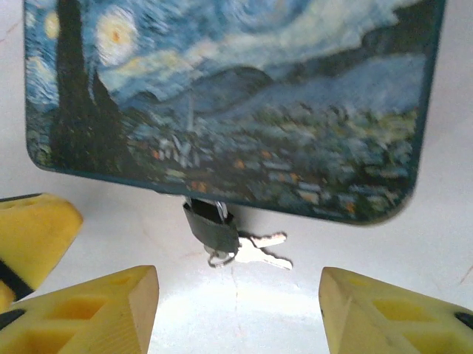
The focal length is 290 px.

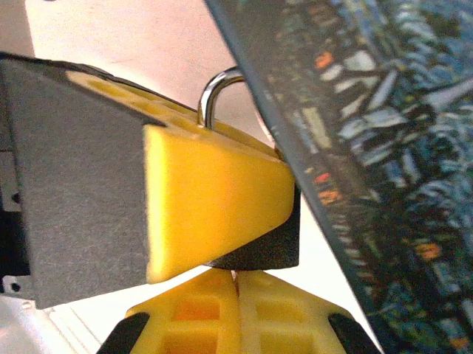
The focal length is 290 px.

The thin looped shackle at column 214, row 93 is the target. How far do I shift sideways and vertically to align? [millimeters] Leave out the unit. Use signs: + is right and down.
-7, -57
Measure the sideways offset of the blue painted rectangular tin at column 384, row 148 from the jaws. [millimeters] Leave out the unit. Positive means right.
+25
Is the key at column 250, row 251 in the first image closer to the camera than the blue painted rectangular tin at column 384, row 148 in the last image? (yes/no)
no
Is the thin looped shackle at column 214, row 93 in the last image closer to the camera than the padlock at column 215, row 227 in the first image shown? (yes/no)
yes
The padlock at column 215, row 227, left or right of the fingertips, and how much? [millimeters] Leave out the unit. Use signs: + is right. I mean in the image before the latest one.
-13
